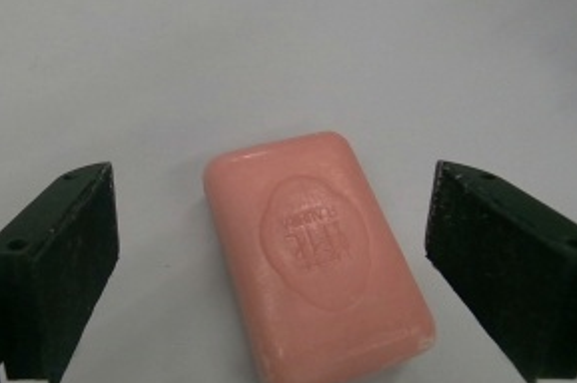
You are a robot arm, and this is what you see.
> I'm wondering whether the pink soap bar near (332, 302) is less wide than 30 mm.
(A) Yes
(B) No
B
> What size is the pink soap bar near (332, 302) along its longest edge?
(A) 51 mm
(B) 35 mm
(C) 74 mm
(D) 24 mm
C
> Where along the depth axis is the pink soap bar near (332, 302), counting from the camera?
(A) 57 mm
(B) 123 mm
(C) 266 mm
(D) 27 mm
B
